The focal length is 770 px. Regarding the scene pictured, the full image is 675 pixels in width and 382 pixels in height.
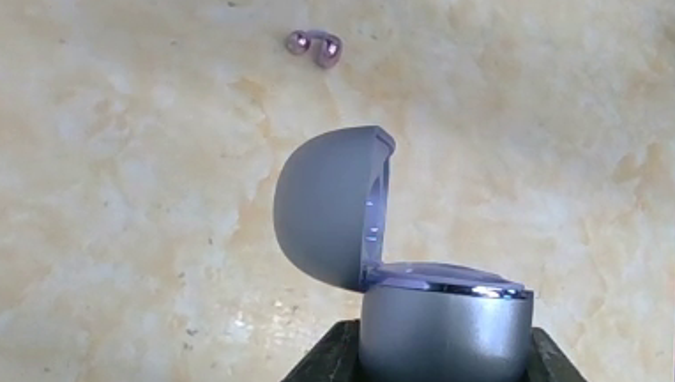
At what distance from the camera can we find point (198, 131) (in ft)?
1.34

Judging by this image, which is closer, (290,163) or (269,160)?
(290,163)

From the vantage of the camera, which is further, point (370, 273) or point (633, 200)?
point (633, 200)

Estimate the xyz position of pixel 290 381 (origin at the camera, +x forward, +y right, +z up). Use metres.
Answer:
(0.110, -0.007, -0.027)

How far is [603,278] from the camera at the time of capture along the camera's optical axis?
432mm

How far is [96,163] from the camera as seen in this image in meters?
0.39

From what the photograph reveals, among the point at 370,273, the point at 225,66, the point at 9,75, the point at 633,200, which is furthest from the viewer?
the point at 633,200

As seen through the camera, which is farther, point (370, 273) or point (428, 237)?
point (428, 237)

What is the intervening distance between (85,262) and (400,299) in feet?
0.93

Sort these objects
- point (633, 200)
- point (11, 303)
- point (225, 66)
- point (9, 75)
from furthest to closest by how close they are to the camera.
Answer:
point (633, 200)
point (225, 66)
point (9, 75)
point (11, 303)

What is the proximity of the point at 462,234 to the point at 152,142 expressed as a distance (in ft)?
0.55

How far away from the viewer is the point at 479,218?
16.91 inches

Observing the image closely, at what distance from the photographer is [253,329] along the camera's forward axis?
0.37 metres

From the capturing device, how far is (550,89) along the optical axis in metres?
0.49

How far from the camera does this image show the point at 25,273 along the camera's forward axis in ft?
1.17

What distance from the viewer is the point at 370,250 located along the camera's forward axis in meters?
0.12

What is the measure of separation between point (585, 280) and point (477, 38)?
17.1 centimetres

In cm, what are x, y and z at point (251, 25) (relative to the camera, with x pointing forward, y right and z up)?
(45.0, -4.7, 9.3)

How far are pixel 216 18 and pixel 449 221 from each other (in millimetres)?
172

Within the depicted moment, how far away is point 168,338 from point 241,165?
0.10 metres

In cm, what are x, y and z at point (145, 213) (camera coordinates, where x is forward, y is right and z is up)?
(38.3, -9.1, -1.1)

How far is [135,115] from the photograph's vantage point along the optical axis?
1.328 ft

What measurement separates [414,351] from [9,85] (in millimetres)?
339
